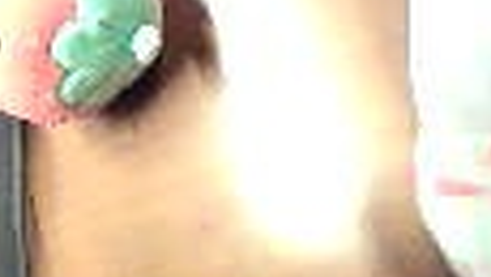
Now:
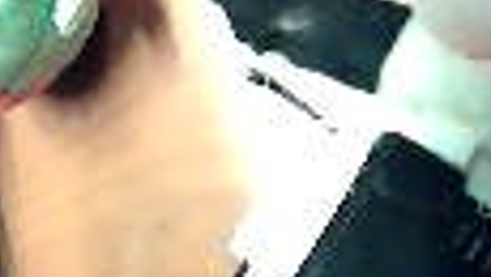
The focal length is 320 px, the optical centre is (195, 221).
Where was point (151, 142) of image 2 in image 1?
[200, 157]
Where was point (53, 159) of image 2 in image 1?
[94, 169]
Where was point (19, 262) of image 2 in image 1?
[50, 265]
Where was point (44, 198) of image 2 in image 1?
[87, 202]
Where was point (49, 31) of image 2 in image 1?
[126, 58]
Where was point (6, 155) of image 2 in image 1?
[45, 161]
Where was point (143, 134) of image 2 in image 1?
[192, 149]
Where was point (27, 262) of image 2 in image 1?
[59, 265]
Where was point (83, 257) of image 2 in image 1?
[124, 257]
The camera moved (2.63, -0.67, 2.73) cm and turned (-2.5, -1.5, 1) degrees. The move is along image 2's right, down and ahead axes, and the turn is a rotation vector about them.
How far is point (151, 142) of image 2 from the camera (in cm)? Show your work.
Match in image 1: (200, 157)
Lens distortion: small
Without the rotation = (200, 157) rotated by (2.5, 1.5, -1) degrees = (207, 142)
Shift in x = 207 - 151 = 56 px
Pixels from centre = 207 - 195 = 12 px
Depth = (focal length × move right - pixels from centre × move ahead) / shift = (320 × 2.63 - 12 × 2.73) / 56 = (841.6 - 32.76) / 56 = 808.84 / 56 = 14.4 cm
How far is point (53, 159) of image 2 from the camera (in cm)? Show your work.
Match in image 1: (94, 169)
Lens distortion: too large to triangulate
Depth ≈ 18.6 cm
